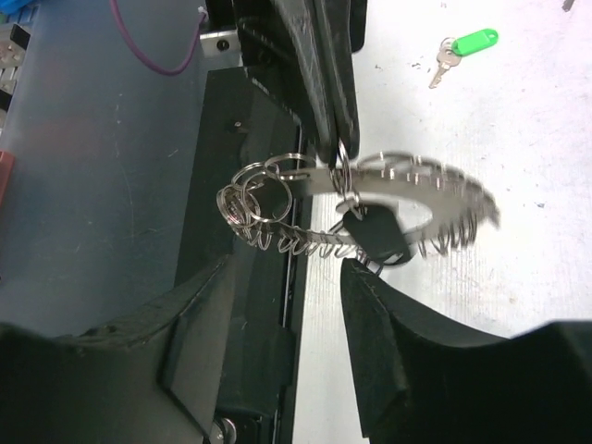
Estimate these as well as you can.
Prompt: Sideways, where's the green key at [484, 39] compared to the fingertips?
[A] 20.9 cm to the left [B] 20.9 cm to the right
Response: B

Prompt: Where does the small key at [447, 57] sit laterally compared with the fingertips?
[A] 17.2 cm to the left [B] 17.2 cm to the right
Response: B

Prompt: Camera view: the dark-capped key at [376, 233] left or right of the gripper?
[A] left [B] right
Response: B

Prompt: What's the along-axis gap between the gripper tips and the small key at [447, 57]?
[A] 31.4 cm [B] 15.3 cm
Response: A

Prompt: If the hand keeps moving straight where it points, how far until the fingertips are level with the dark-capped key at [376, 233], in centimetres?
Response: 0.6 cm

